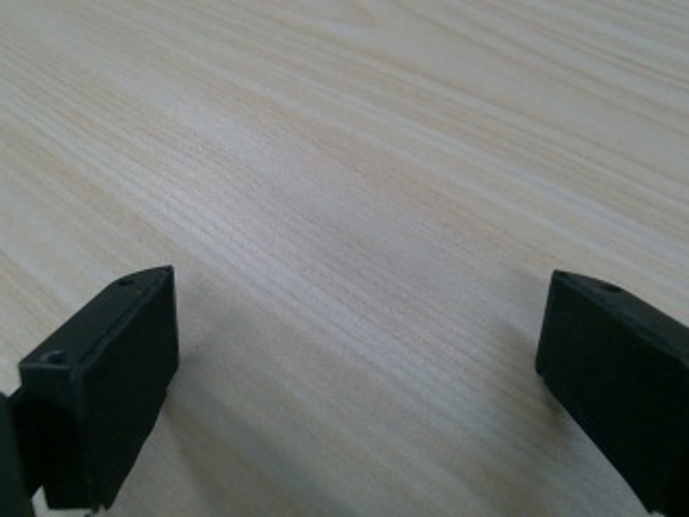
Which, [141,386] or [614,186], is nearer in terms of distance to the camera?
[141,386]

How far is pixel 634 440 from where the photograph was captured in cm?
7.0

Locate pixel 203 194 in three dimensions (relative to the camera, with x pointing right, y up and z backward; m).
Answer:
(-0.038, 0.017, -0.124)

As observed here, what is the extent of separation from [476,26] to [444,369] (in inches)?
4.74

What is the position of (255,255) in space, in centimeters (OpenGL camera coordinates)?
(-2.3, 0.1, -11.6)

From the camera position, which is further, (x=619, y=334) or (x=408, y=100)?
(x=408, y=100)

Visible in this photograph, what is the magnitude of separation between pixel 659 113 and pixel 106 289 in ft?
0.526

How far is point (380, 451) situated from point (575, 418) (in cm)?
3.7

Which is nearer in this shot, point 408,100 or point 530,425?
point 530,425

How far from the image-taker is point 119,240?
0.116m

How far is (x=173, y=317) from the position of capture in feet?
0.278

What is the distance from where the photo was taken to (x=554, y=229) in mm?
125

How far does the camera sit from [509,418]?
10.2cm

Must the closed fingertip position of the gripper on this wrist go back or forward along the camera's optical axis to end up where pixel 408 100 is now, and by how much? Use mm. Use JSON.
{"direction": "forward", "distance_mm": 32}

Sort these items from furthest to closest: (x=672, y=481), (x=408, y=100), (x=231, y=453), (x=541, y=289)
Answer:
(x=408, y=100) > (x=541, y=289) > (x=231, y=453) > (x=672, y=481)

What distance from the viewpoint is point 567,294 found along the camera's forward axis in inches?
3.25

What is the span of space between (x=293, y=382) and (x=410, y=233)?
0.048 metres

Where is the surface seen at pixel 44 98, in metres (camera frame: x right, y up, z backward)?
(-0.093, 0.050, -0.138)

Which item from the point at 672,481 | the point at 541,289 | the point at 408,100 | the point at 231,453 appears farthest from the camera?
the point at 408,100

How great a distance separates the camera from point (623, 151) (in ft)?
0.457

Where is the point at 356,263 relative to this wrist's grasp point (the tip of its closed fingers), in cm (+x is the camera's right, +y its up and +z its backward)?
(0.2, 0.5, -0.4)

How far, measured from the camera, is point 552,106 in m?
0.146

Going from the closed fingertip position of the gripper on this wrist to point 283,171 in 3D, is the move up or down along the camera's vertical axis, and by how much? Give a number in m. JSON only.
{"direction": "up", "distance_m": 0.031}

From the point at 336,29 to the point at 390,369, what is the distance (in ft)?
0.383

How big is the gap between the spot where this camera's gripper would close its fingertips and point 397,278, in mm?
12

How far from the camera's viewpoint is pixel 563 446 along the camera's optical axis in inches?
3.96

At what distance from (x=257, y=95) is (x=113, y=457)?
112 mm
